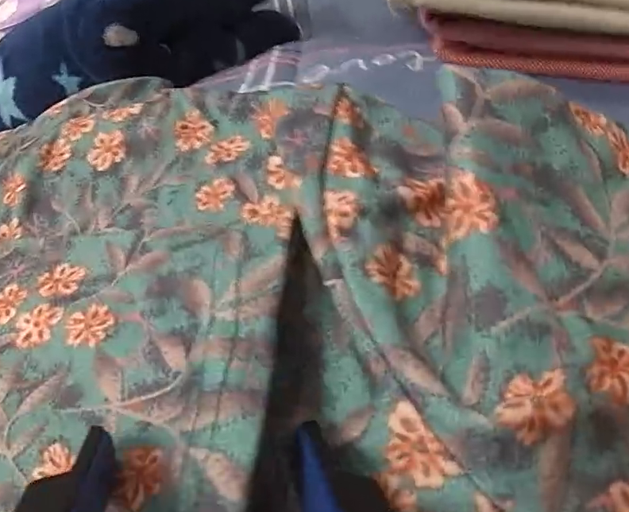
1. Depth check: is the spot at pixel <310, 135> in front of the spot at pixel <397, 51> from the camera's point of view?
yes
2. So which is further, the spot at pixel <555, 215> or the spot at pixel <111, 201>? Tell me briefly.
The farther one is the spot at pixel <111, 201>.
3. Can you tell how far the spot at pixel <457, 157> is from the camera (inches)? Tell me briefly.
Roughly 4.9 inches from the viewpoint.
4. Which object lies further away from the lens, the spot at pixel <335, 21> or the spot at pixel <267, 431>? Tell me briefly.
The spot at pixel <335, 21> is the more distant one.
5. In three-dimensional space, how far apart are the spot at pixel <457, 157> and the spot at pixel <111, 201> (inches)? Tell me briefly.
~5.5 inches
